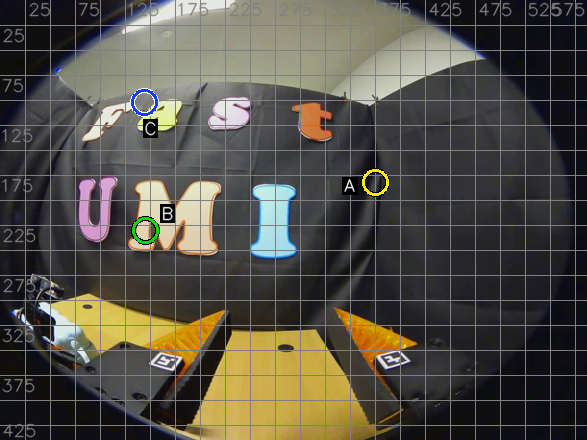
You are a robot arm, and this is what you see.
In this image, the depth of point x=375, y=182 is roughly 9.7 inches.
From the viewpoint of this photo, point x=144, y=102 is 7.1 inches away.
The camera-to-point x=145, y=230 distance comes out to 6.5 inches.
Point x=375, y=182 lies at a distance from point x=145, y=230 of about 11.4 inches.
